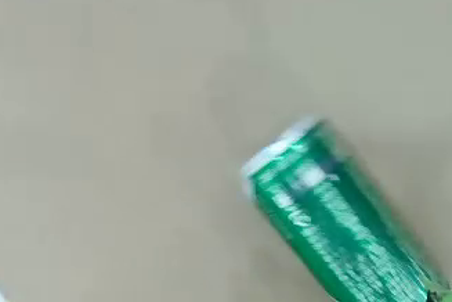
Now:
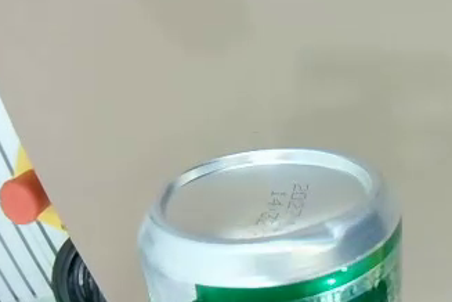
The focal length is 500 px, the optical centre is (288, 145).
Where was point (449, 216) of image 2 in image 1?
hidden
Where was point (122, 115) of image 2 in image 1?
[61, 244]
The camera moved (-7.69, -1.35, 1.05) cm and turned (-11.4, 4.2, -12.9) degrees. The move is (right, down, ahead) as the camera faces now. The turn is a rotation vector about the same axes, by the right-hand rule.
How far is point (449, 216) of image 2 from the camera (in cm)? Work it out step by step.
Same point in image 1: hidden, so can't triangulate
Estimated depth ≈ 28.2 cm
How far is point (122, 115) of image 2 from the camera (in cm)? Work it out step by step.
Same point in image 1: (61, 244)
Lens distortion: too large to triangulate
Estimated depth ≈ 28.0 cm
